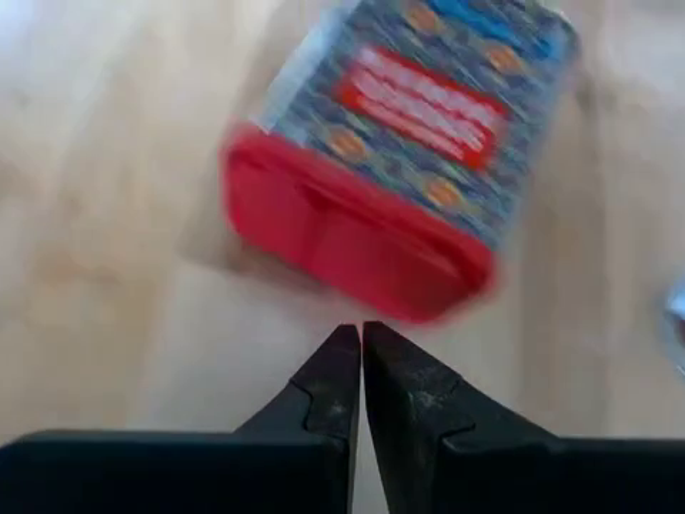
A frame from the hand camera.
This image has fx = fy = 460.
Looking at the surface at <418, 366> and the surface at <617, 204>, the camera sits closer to the surface at <418, 366>.
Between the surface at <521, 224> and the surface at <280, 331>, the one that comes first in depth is the surface at <280, 331>.
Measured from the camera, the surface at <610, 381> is 0.143 metres away.
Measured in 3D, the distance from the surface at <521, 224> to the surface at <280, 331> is 0.088 metres.
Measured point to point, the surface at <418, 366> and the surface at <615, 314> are 0.103 metres apart.
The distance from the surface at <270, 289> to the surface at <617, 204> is 0.126 metres.
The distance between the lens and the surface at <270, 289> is 0.132 metres.
